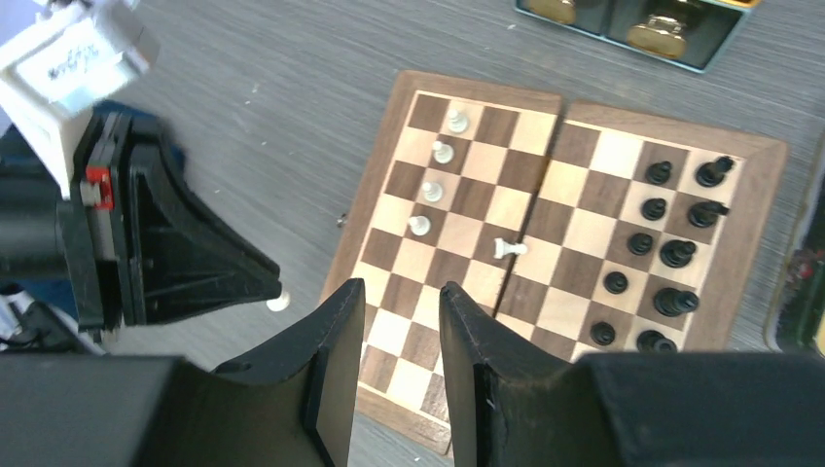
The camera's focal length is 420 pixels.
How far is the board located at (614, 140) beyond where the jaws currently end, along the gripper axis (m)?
The board located at (614, 140) is 0.172m ahead.
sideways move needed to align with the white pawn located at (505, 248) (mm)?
Roughly 75mm right for the white pawn located at (505, 248).
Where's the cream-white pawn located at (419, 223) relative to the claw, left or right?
Right, judging by the image.
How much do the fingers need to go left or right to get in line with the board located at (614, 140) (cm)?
Maybe 15.7cm right.
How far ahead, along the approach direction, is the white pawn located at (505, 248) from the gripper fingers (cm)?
About 11.1cm, forward only.
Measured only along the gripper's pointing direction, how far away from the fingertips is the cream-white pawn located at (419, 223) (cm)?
I'd say 14.1cm.
